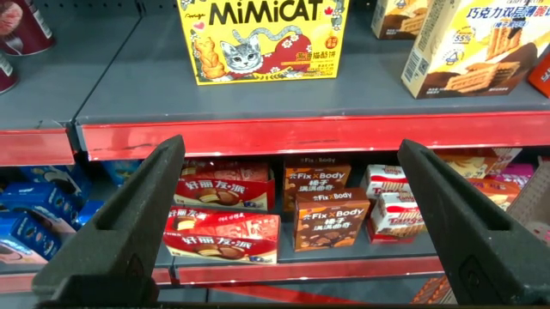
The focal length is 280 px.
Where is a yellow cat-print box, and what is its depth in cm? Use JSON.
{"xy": [261, 39], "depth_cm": 32.2}
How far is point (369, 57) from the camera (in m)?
0.431
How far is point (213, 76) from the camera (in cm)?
34.9
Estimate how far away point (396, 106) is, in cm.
34.4
